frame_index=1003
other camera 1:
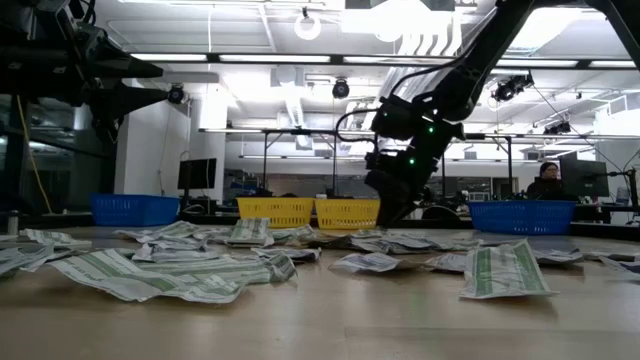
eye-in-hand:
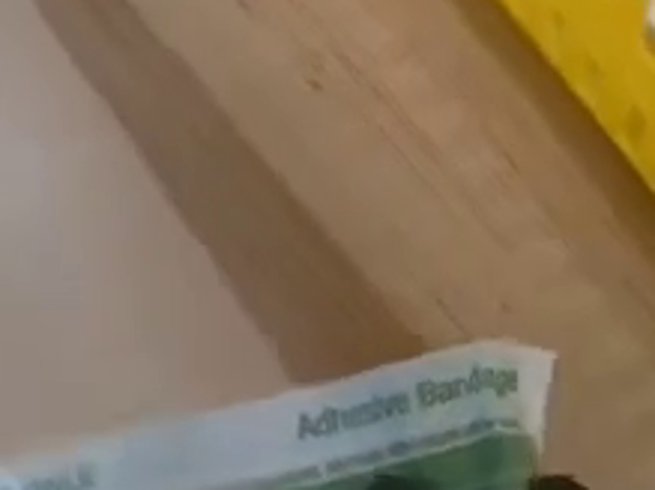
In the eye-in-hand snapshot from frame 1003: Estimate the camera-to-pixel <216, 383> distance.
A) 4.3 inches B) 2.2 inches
A
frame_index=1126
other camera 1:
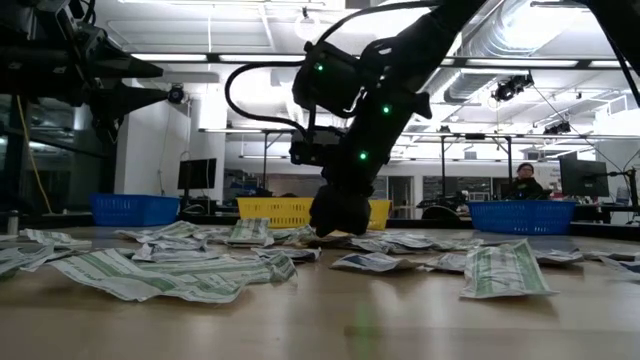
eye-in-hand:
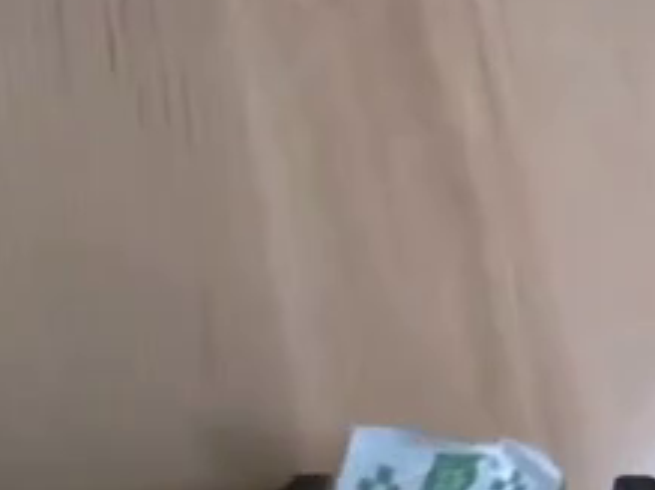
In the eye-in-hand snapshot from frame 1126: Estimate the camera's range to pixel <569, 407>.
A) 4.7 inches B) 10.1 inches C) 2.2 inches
A
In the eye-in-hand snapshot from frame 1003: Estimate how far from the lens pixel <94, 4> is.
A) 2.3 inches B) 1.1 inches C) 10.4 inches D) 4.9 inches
D
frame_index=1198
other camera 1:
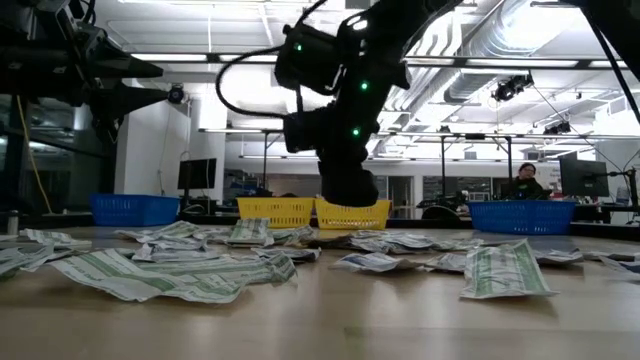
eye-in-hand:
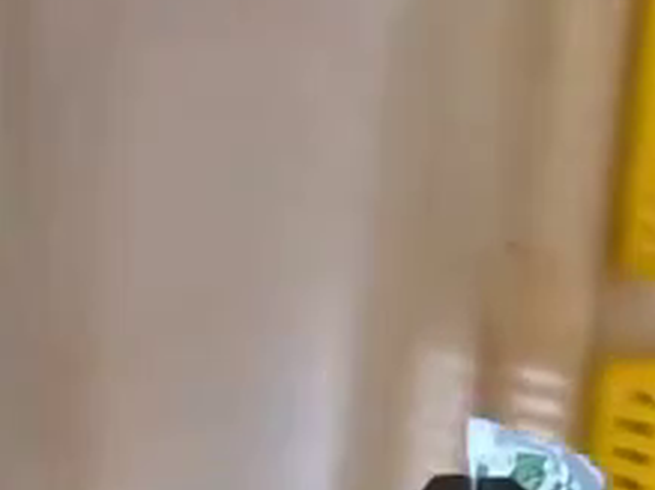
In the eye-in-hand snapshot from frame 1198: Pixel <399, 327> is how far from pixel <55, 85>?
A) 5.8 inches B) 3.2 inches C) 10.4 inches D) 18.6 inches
B
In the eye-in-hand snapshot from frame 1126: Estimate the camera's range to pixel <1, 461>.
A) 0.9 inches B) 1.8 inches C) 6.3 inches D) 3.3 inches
D
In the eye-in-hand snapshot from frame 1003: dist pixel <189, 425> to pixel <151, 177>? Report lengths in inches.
1.2 inches.
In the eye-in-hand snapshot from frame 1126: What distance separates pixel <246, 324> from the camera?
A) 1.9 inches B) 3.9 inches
B
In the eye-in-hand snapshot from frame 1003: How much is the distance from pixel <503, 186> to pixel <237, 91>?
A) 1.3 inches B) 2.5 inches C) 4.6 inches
A
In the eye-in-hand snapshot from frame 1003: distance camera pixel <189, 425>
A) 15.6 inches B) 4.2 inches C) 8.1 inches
B
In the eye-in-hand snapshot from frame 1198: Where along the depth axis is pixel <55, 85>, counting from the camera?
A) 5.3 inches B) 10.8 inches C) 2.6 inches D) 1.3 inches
A
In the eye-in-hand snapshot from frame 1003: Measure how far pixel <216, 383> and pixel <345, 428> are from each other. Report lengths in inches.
0.6 inches.
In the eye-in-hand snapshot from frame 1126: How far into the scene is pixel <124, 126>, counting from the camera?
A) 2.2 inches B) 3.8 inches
B
